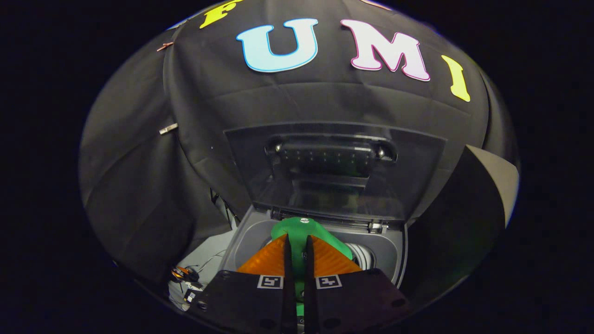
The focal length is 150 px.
Input: How far does the grey top-loading washing machine near x=248, y=238 lie from the point of view of this shot? Measure in cm. Number only.
Output: 29.0
Input: Give me the range from the camera to the spot at x=394, y=132. Measure in cm. Number only.
Output: 18.6
Input: Which lies at a shorter distance from the camera: the spot at x=356, y=128 or the spot at x=190, y=259?
Output: spot at x=356, y=128
Input: Tell me how far into the scene the spot at x=178, y=120 sits, measured from the camera. Measure in cm. Number only.
Output: 56.1
Input: Depth to the spot at x=316, y=159, please. Measure in cm. Number only.
Output: 24.6
Input: How far from the camera would you say the spot at x=175, y=209 is? Measure in cm. Number only.
Output: 68.2
